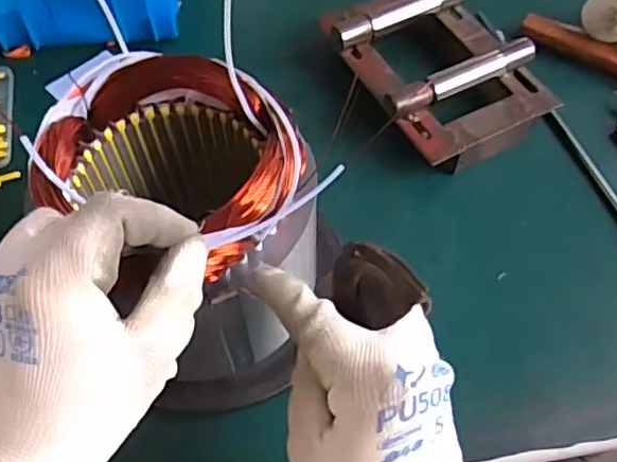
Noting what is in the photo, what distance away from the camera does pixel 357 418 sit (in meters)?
0.231

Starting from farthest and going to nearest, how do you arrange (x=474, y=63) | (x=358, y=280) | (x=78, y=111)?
(x=474, y=63) → (x=78, y=111) → (x=358, y=280)

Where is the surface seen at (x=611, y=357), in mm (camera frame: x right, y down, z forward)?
(215, 91, 438)

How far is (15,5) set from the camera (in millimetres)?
564

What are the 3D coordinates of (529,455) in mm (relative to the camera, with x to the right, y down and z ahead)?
(148, 150, 410)

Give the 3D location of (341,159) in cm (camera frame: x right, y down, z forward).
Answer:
(2.9, -6.1, 53.6)

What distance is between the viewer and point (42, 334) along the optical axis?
0.724ft

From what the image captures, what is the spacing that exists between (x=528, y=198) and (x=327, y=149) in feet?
0.572

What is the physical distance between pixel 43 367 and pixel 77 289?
0.099 ft

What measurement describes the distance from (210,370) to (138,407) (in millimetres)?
150

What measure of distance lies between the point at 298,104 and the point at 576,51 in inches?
10.35

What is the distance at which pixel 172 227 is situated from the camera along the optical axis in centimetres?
26.4

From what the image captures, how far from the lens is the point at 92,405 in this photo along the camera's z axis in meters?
0.232

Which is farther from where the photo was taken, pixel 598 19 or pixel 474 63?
pixel 598 19

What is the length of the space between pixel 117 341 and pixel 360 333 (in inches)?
3.77

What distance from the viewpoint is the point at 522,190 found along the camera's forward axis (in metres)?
0.521

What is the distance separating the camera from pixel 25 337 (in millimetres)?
222

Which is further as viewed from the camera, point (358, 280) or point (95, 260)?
point (358, 280)

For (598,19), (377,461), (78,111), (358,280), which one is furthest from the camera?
(598,19)

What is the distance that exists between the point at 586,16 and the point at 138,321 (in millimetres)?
527

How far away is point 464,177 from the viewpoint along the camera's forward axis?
1.741 ft

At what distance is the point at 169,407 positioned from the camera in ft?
1.304
